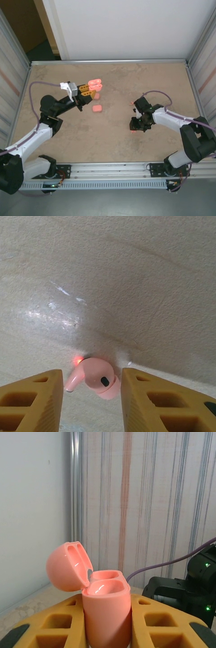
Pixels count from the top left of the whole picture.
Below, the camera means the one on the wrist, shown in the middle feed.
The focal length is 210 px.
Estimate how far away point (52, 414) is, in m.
0.07
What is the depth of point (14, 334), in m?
0.12
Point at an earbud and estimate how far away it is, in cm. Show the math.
Pixel: (95, 376)
Opposite edges: (91, 389), (98, 358)
Span in pixels = sqrt((98 - 91)^2 + (389 - 358)^2) = 32 px
Actual span: about 1.6 cm
Depth = focal length * actual span / span in pixels = 210 * 1.6 / 32 = 10.5 cm
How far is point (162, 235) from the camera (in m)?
0.08
